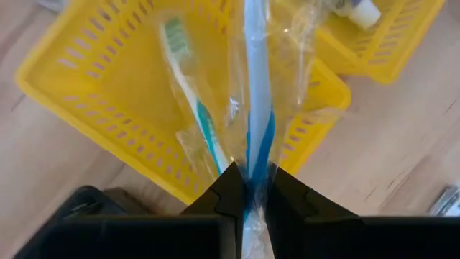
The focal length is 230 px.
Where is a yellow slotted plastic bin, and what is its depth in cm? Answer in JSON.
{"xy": [371, 52], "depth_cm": 16.3}
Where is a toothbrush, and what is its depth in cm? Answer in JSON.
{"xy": [175, 39], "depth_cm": 15.8}
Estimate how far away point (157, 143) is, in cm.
15.9
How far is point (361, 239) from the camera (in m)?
0.035
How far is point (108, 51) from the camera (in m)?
0.156
